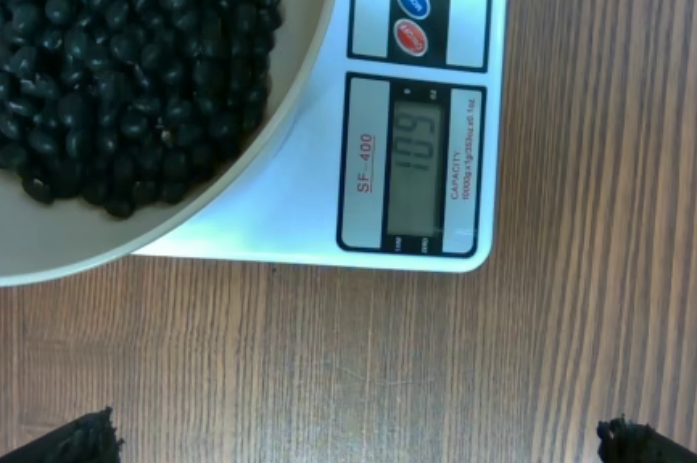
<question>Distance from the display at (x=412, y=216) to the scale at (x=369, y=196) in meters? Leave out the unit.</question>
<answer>0.018</answer>
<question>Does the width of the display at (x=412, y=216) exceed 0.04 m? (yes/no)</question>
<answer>No.</answer>
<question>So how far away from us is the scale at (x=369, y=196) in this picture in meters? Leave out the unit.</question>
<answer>0.200</answer>
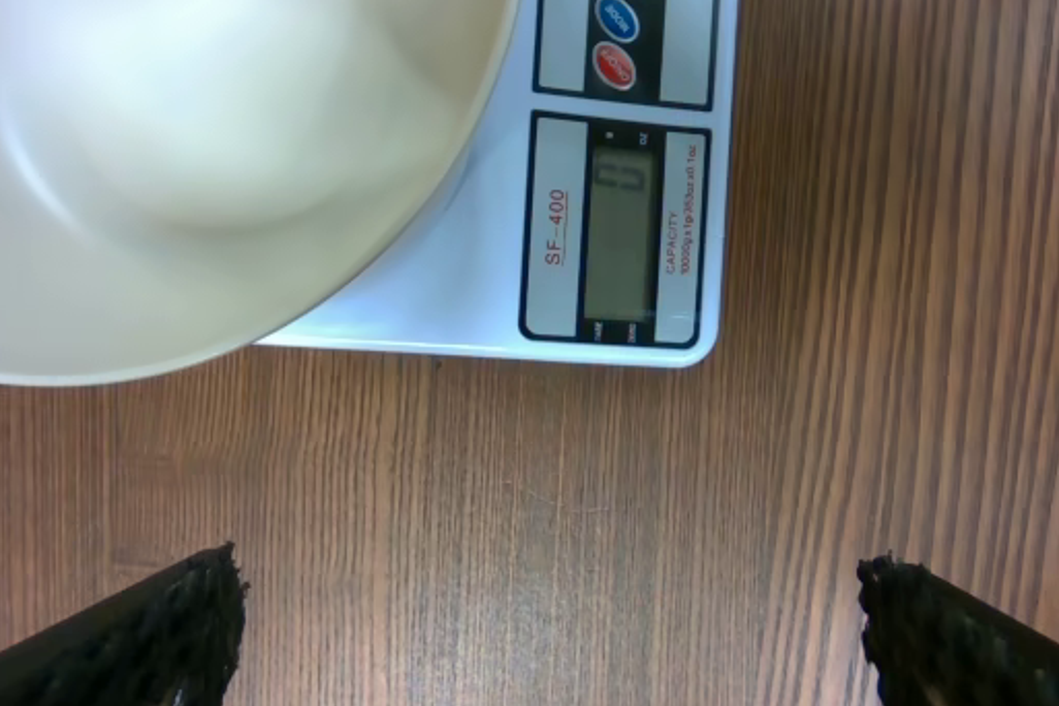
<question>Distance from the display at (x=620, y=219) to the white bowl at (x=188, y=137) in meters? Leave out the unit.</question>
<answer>0.121</answer>
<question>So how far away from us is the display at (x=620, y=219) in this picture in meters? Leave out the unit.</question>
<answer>0.203</answer>
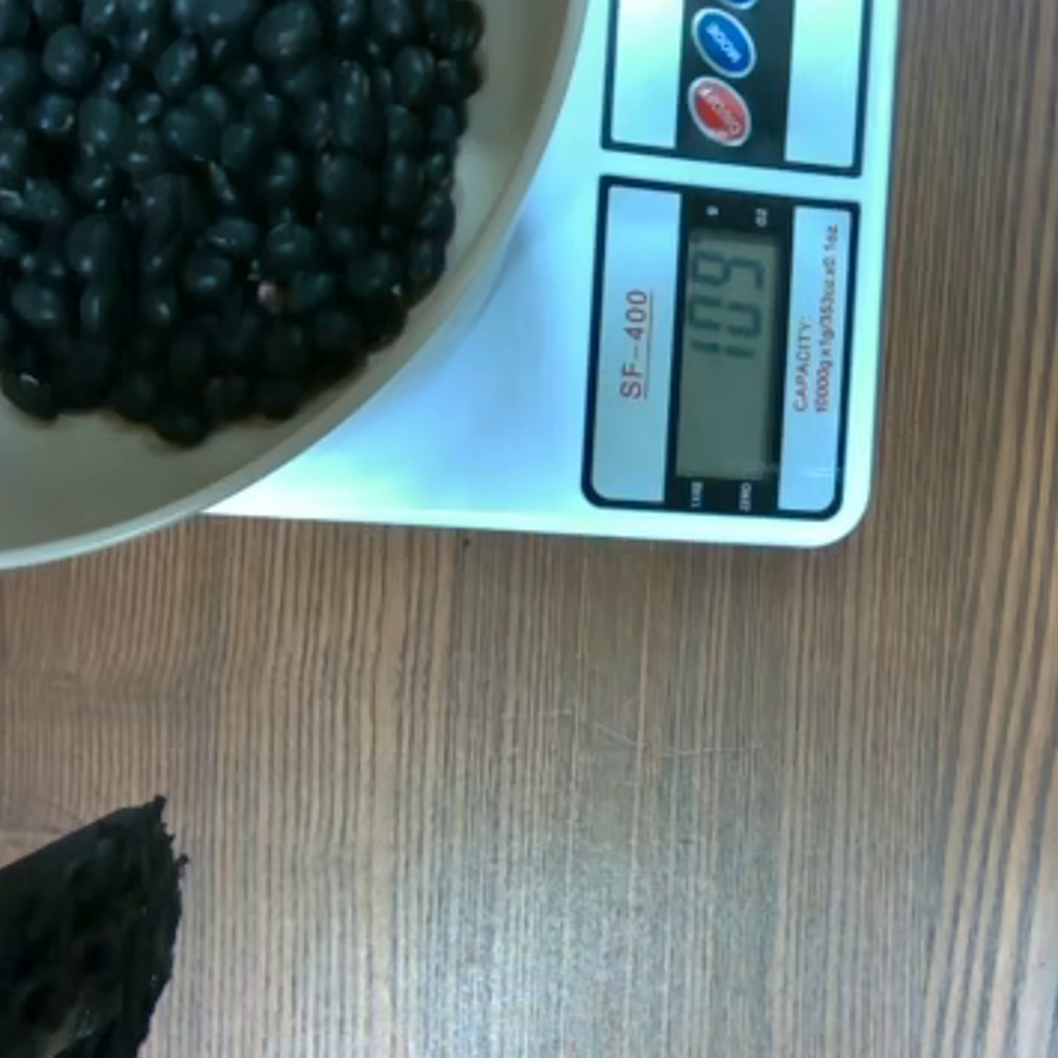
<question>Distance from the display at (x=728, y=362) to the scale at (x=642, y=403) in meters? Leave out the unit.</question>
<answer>0.020</answer>
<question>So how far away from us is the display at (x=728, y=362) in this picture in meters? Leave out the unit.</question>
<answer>0.202</answer>
